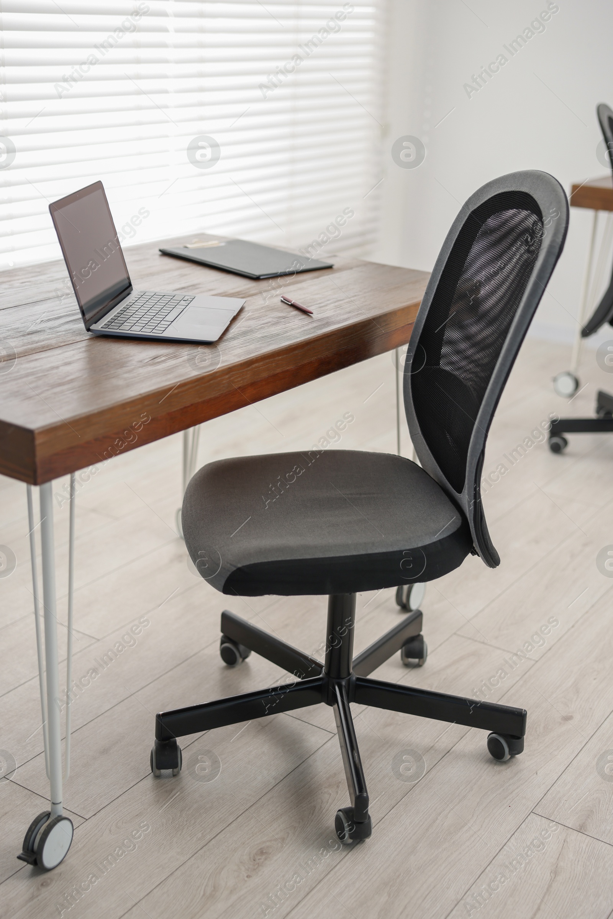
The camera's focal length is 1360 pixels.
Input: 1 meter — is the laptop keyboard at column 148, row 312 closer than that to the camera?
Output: nope
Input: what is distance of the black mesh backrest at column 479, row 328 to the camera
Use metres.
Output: 2.31
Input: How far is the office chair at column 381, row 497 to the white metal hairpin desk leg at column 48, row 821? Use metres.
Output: 0.78
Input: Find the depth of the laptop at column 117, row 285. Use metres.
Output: 2.52
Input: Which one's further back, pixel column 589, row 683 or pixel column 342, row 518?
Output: pixel column 589, row 683
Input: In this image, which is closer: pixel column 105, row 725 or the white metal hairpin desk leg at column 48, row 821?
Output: white metal hairpin desk leg at column 48, row 821
